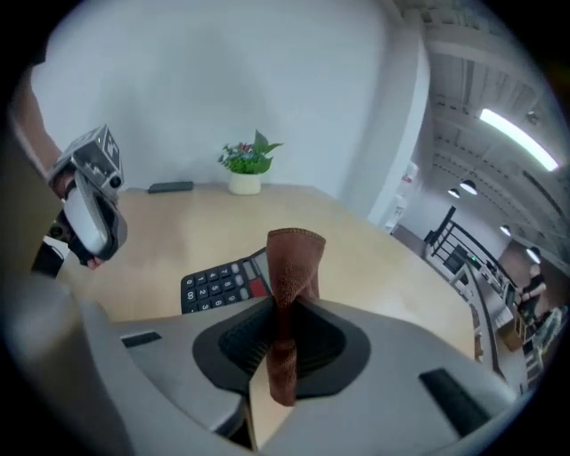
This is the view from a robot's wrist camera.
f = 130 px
> How far into the scene is the black calculator at pixel 227,283, counting from the camera? I need it in centimetres. Round it.
16
> Roughly how far is the black calculator at pixel 227,283 from the small potted plant at pixel 249,166 in the actual scene? I need it in centimetres. Round it.
39
> Range to the small potted plant at pixel 249,166? I need it in centimetres. Round it.
43
